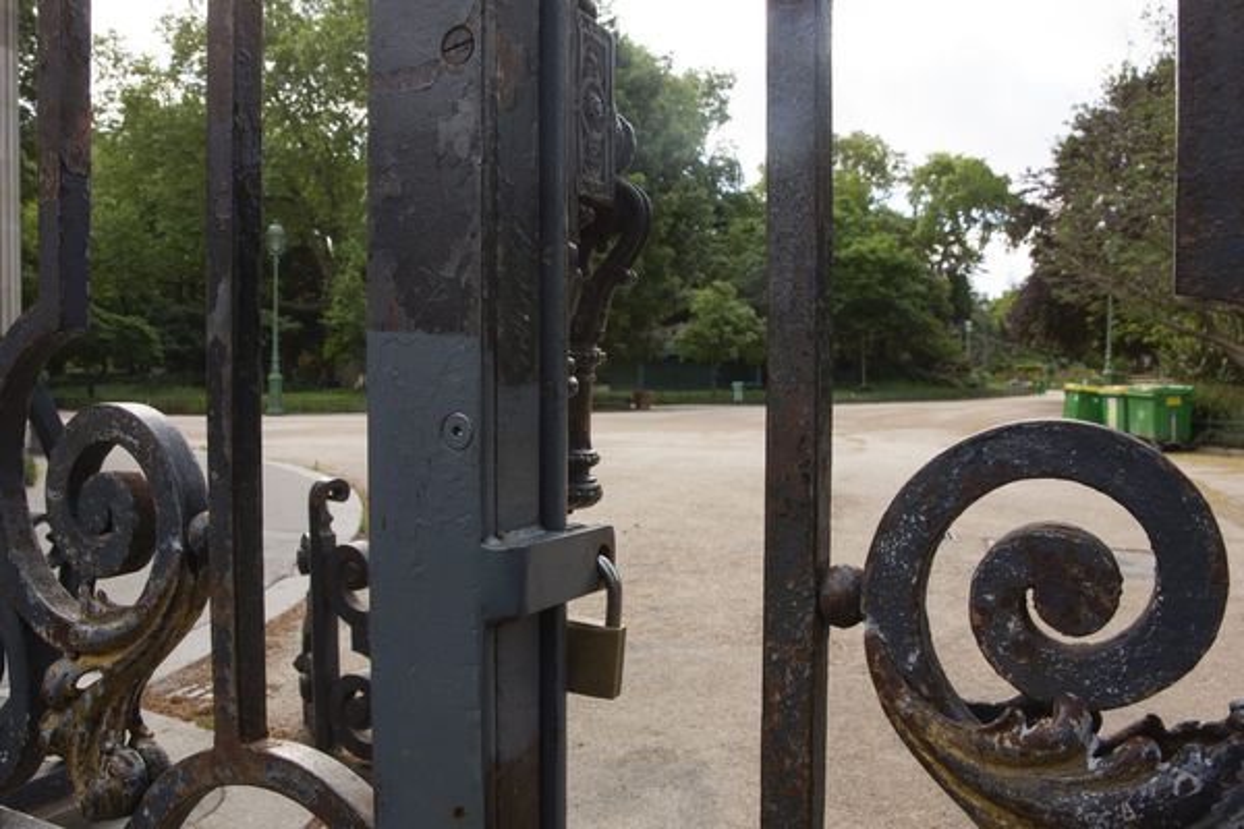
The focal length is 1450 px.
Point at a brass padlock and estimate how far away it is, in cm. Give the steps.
Location: (598, 645)
Edge pixels: (589, 695), (612, 562)
Apparent size = √((612 - 589)² + (695 - 562)²) = 135 px
Real size ≈ 8.0 cm
Depth = focal length · real size / apparent size = 1450 · 8.0 / 135 = 85.9 cm
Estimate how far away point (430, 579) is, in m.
0.822
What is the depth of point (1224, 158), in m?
0.728
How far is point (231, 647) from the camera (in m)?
0.871
